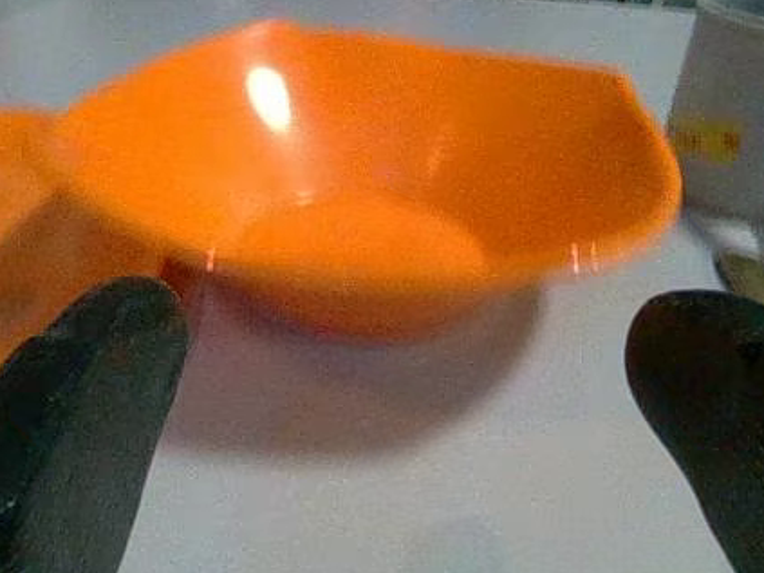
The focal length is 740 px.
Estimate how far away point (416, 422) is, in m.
0.191
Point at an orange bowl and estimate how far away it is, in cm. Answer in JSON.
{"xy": [380, 185], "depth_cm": 28.8}
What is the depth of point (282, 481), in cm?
17.1
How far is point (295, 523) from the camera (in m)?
0.161
